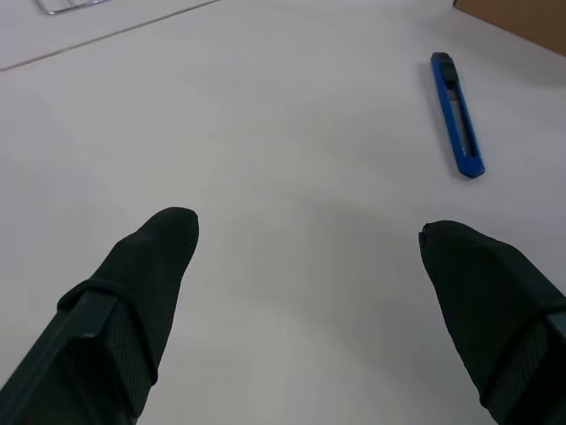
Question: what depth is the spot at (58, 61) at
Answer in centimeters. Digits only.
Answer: 29.6

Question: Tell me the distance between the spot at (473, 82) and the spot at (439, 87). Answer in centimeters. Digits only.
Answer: 3.0

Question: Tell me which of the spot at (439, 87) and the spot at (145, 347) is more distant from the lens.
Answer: spot at (439, 87)

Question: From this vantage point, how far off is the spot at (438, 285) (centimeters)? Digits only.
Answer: 9.4

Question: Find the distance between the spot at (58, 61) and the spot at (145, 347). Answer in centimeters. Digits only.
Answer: 32.4

